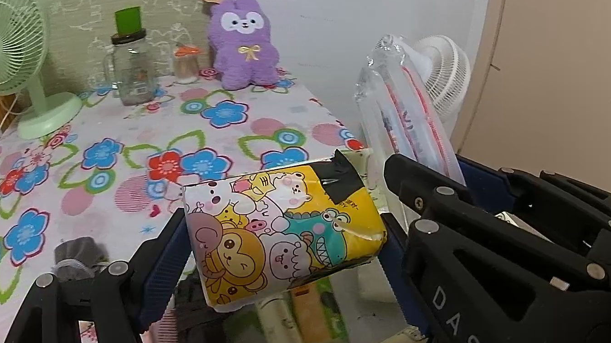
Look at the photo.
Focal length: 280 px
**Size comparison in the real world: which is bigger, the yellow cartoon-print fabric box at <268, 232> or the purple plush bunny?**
The purple plush bunny

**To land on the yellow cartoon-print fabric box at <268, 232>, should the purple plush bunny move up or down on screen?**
Down

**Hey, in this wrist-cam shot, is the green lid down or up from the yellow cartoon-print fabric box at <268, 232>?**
Up

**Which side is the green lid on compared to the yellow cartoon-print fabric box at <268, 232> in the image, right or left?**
Left

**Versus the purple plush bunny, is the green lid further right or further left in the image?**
Left

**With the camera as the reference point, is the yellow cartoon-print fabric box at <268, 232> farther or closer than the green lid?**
Closer

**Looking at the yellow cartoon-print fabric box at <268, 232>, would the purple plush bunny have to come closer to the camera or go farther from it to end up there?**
Closer

